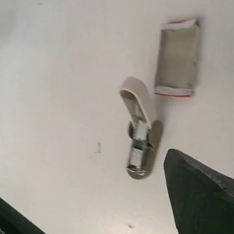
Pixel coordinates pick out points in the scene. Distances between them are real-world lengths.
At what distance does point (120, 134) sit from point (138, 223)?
0.323 feet

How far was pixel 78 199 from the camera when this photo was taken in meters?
0.370

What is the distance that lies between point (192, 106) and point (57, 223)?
0.221 m

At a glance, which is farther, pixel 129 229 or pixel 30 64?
pixel 30 64

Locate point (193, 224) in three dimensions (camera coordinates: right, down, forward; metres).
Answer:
(0.028, 0.040, 0.116)

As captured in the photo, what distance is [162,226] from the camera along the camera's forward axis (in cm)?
31.1

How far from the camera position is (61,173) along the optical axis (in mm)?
390

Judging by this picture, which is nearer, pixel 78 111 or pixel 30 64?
pixel 78 111

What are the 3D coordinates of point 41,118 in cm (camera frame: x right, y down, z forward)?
(-10.8, 0.3, 42.4)

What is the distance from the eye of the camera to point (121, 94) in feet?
0.936

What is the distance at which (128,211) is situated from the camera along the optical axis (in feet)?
1.095

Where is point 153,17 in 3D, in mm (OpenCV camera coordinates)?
(40, -112, 351)

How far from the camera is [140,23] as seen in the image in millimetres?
359

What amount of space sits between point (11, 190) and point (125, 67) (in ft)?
0.810

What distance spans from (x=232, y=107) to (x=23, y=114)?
0.945ft

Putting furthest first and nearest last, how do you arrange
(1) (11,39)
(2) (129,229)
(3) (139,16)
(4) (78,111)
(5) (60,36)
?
(1) (11,39) > (5) (60,36) > (4) (78,111) > (3) (139,16) > (2) (129,229)

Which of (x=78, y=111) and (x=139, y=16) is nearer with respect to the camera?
(x=139, y=16)

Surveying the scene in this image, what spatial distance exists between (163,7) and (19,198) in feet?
1.036

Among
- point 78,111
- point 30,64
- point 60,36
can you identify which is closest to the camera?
point 78,111

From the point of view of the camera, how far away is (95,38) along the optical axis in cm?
39.2

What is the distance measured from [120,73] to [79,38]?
0.288 feet

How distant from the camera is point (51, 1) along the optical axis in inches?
17.60

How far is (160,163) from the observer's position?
0.322 m
